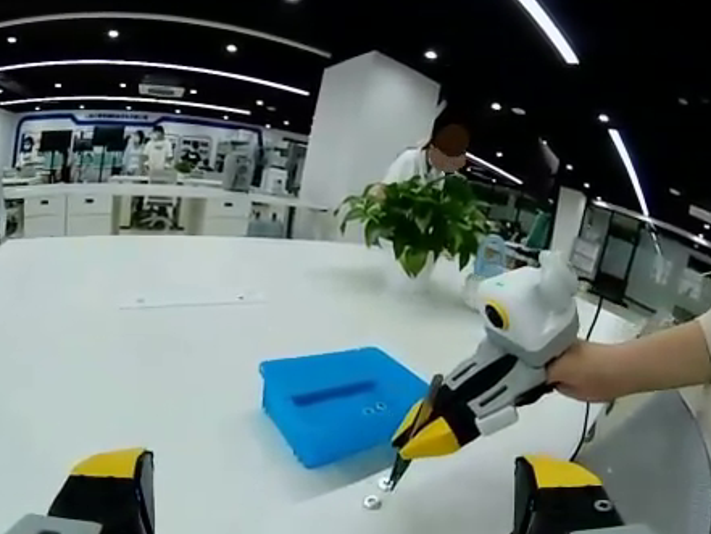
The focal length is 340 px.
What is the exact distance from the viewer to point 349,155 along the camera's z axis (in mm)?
3058

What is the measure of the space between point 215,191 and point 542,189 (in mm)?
2520

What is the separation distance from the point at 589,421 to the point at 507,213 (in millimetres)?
4955

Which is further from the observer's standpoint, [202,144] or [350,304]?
[202,144]

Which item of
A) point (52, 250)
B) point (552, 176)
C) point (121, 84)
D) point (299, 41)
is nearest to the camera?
point (52, 250)

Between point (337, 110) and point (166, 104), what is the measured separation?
10.820ft

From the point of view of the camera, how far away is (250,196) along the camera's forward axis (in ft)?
8.886

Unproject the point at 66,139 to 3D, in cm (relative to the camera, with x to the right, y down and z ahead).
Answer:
(-392.8, -187.9, 320.6)

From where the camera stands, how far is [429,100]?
3.281 meters

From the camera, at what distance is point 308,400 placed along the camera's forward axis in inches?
14.51

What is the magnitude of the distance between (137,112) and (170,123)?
2.097 feet

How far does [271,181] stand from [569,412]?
347.6cm

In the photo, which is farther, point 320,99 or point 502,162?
point 502,162

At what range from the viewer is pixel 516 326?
233 millimetres

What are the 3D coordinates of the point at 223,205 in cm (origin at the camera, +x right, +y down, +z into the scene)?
(-105.9, -50.8, 258.2)

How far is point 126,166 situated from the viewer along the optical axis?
3.976 meters

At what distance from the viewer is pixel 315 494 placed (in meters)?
0.242

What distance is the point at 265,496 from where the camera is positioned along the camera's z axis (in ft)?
0.746

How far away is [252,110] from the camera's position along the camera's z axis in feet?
16.370

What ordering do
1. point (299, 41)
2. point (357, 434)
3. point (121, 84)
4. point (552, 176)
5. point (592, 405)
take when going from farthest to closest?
point (121, 84) > point (299, 41) > point (552, 176) > point (592, 405) > point (357, 434)

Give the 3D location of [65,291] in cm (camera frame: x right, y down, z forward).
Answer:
(-53.8, 3.3, 46.3)

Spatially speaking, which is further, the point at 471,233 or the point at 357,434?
the point at 471,233

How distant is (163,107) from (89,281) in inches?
213.40
